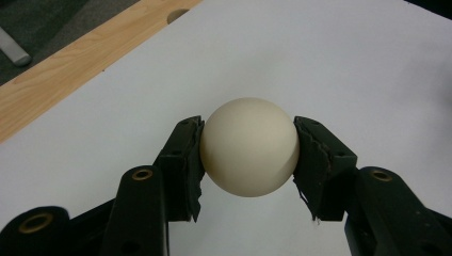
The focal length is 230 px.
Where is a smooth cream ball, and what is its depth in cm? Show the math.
Location: (256, 172)
Endpoints: (200, 147), (299, 147)
Size in pixels = 299 - 200 = 99 px
Physical size ≈ 3.8 cm
Distance from the camera = focal length · physical size / size in pixels = 230 · 3.8 / 99 = 8.8 cm
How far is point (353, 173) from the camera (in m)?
0.073
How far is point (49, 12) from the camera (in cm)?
122.9
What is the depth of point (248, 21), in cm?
33.3
